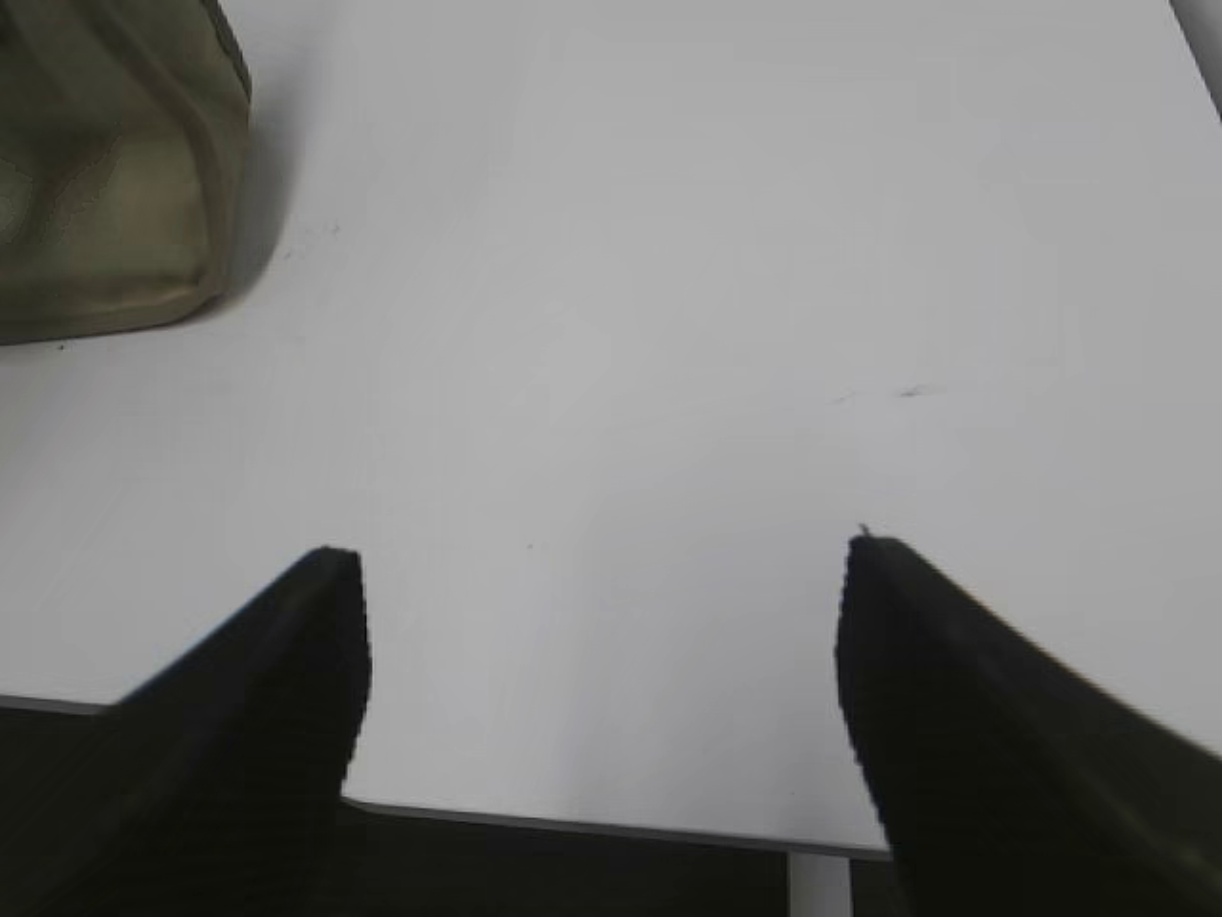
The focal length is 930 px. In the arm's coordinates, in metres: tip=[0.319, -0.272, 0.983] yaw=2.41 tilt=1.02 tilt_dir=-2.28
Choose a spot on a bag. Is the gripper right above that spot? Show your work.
Bag: pixel (125, 94)
Where the gripper would land: (623, 846)
Gap right in the picture ≈ -0.167 m
Gap up in the picture ≈ 0.237 m
Picture right, in the arm's axes = (cos(yaw), sin(yaw)) = (cos(2.41), sin(2.41)) = (-0.744, 0.668)
Picture up, in the arm's axes = (-sin(yaw), cos(yaw)) = (-0.668, -0.744)
Move = gap right · picture right + gap up · picture up = -0.167 · (-0.744, 0.668) + 0.237 · (-0.668, -0.744) = (-0.034, -0.288) m
New position = tip + move = (0.319, -0.272) + (-0.034, -0.288) = (0.285, -0.560) m
Length of the move = √((-0.034)² + (-0.288)²) = 0.290 m
Lined up (within 0.02 m)? 0.290 ≥ 0.02, so no
